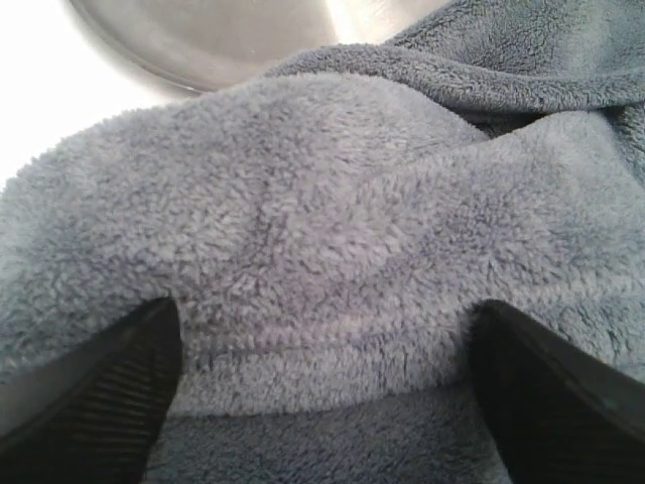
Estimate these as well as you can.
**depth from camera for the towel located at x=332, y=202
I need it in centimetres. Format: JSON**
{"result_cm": 11.1}

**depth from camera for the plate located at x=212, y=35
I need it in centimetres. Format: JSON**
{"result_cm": 26.1}

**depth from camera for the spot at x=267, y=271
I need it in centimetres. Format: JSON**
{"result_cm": 10.4}

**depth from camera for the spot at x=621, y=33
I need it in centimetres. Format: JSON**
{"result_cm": 22.4}

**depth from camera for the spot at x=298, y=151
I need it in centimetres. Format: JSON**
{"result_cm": 11.5}

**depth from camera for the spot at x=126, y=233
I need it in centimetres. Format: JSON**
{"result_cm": 10.5}

